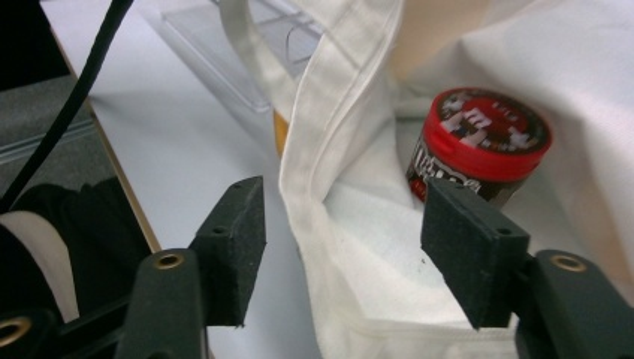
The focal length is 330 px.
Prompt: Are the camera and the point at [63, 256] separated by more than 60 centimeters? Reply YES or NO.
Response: NO

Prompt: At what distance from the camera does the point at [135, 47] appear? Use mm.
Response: That's 361 millimeters.

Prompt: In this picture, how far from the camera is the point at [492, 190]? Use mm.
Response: About 177 millimeters from the camera.

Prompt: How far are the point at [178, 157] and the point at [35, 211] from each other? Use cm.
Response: ~19.3 centimeters

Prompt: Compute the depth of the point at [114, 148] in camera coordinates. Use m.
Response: 0.250 meters.

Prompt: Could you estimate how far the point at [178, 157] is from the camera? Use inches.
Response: I'd estimate 9.8 inches.

